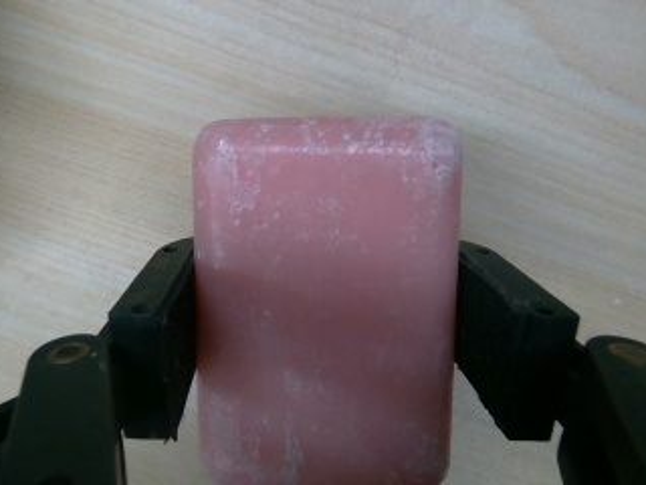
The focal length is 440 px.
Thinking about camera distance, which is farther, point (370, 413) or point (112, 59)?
point (112, 59)

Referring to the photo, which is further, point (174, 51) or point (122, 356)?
point (174, 51)

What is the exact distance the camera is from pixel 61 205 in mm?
133

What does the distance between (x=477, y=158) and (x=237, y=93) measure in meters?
0.073

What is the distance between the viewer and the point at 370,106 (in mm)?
129

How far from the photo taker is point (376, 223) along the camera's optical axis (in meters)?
0.073

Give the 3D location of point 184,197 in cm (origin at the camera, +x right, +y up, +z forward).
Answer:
(-4.3, 1.4, 13.2)

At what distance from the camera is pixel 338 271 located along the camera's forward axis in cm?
7.3

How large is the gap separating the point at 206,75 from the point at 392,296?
0.093 meters

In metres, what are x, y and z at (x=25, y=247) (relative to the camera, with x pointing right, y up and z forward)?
(-0.097, -0.002, 0.134)

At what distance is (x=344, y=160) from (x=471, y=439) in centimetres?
10.5

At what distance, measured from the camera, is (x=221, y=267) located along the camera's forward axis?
0.246ft

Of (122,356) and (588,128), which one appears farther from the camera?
(588,128)

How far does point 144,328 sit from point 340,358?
1.25 inches

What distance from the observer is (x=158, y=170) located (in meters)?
0.131

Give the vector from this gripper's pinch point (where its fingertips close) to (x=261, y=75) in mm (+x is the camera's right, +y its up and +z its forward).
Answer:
(-17, 56, 16)

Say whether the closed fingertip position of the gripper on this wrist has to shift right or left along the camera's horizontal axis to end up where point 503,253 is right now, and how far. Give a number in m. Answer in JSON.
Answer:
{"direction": "right", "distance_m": 0.053}

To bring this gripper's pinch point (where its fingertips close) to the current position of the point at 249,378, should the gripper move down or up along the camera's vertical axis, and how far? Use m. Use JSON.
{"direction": "down", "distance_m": 0.017}

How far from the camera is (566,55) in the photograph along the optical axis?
12.7cm

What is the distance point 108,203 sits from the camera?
13.2 centimetres

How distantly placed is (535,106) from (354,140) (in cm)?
8.0

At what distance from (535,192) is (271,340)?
0.095 metres

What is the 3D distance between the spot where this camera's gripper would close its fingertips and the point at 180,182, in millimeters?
53

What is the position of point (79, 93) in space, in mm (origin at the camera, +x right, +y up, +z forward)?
(-76, 46, 130)

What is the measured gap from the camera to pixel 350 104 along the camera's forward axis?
0.424 ft
